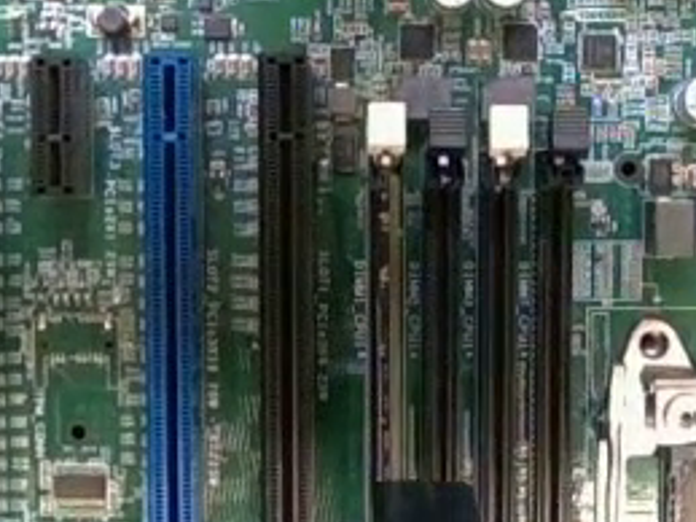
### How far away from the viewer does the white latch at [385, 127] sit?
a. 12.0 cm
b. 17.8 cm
b. 17.8 cm

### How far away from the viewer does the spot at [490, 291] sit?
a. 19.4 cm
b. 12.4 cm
a. 19.4 cm

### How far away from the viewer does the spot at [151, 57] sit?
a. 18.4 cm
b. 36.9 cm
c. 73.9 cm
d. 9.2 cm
a. 18.4 cm

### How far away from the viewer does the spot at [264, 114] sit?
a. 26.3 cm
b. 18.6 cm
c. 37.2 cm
b. 18.6 cm

